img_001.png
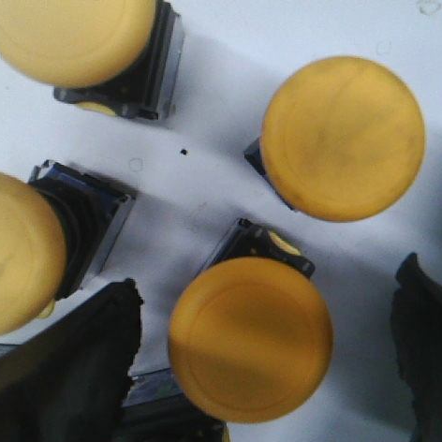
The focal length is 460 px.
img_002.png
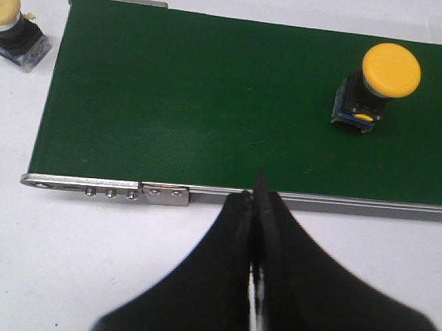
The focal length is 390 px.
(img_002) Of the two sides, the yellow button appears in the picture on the right.
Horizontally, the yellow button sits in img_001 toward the right.
